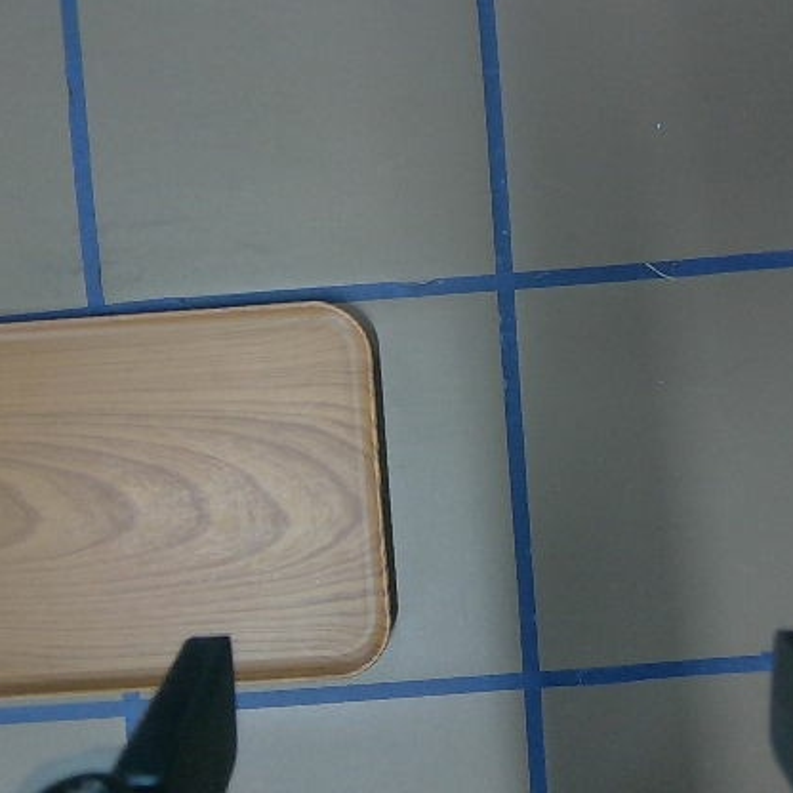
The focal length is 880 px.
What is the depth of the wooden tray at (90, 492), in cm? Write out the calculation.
Physical size ≈ 22.3 cm
Edge pixels: (108, 319), (133, 686)
Size in pixels = √((133 − 108)² + (686 − 319)²) = 368 px
Depth = focal length × physical size ÷ size in pixels = 880 × 22.3 ÷ 368 = 53.3 cm
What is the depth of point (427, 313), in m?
0.525
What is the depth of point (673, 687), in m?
0.535
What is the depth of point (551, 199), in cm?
52.1
